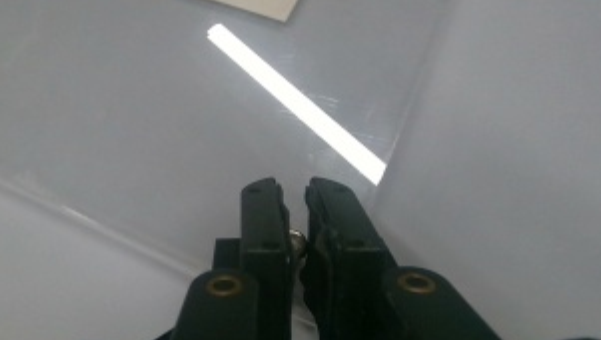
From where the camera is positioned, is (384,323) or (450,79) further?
(450,79)

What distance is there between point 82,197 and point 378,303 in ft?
0.318

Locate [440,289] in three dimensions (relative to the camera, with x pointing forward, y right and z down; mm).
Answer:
(70, 22, 19)

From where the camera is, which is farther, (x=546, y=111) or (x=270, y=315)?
(x=546, y=111)

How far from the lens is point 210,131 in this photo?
13.6 cm

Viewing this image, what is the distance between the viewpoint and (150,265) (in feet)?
0.389

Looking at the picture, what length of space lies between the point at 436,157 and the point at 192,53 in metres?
0.087

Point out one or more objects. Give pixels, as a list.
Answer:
- small metal post (296,239)

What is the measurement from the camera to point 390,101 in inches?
5.54

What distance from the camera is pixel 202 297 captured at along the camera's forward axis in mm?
65

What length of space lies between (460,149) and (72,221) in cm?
11.8

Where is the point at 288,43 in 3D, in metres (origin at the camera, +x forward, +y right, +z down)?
(0.150, -0.004, -0.043)

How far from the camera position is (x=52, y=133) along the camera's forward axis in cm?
13.5

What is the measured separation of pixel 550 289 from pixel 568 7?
0.096 metres

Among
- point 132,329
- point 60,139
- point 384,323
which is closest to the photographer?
point 384,323

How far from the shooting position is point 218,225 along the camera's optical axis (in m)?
0.124

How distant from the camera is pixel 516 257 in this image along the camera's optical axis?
0.122m

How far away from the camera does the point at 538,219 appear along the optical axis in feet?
0.413
